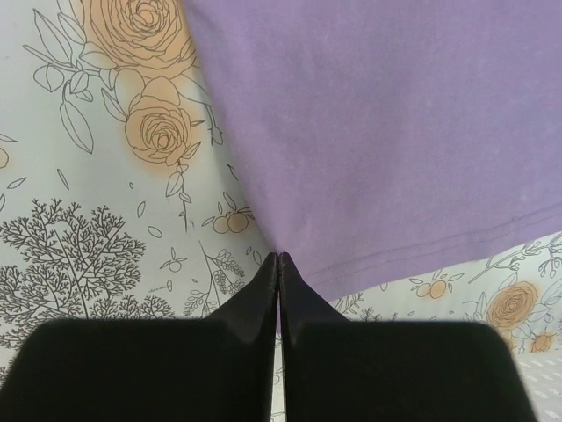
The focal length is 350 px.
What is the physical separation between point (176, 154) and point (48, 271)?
0.257ft

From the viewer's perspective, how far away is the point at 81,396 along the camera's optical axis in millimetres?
30

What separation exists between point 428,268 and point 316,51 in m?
0.132

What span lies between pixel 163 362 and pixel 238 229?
133 mm

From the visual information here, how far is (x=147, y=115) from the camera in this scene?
0.137 m

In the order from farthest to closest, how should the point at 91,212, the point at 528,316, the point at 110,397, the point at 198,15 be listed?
the point at 528,316, the point at 91,212, the point at 198,15, the point at 110,397

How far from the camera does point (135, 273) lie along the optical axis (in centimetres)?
16.1

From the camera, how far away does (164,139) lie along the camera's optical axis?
14.1cm

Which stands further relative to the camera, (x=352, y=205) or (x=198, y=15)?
(x=352, y=205)

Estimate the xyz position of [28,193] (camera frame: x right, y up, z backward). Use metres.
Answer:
(-0.102, 0.009, -0.138)

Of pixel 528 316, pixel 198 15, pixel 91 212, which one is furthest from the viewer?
pixel 528 316

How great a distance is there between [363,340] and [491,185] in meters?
0.187

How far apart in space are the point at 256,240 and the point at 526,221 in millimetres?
159

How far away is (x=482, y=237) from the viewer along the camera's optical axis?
195mm

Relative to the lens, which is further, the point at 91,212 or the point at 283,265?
the point at 91,212

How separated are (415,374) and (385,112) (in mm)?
144

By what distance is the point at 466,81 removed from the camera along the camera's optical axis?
159 mm

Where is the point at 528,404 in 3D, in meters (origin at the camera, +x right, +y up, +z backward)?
(0.021, -0.016, -0.029)

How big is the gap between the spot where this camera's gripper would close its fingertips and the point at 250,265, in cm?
2.8

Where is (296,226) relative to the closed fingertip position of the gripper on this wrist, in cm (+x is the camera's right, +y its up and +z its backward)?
(0.9, 1.4, -1.9)

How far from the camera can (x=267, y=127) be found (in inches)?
5.77

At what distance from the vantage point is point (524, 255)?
213 millimetres

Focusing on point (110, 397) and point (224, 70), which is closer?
point (110, 397)

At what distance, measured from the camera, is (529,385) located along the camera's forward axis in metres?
0.263

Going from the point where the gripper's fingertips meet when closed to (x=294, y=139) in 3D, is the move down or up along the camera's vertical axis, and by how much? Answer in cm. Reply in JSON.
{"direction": "up", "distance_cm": 5.2}

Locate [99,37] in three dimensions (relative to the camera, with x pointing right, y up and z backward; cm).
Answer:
(-6.6, 6.4, -12.3)

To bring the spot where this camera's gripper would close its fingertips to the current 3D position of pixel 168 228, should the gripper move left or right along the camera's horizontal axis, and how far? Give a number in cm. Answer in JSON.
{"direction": "left", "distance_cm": 5.0}
